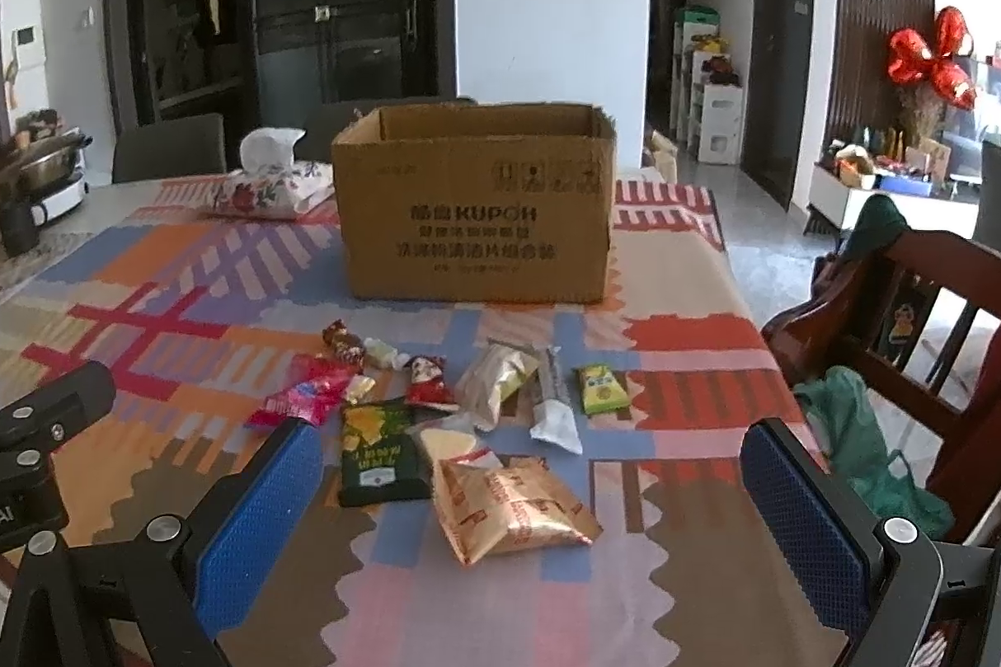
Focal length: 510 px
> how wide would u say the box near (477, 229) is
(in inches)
9.1 inches
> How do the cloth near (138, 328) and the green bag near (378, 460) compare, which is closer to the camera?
The green bag
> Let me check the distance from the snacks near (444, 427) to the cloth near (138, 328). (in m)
0.356 meters
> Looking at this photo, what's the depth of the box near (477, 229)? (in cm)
41.4 centimeters
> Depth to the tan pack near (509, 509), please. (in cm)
21.8 centimeters
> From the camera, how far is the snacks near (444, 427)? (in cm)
29.5 centimeters
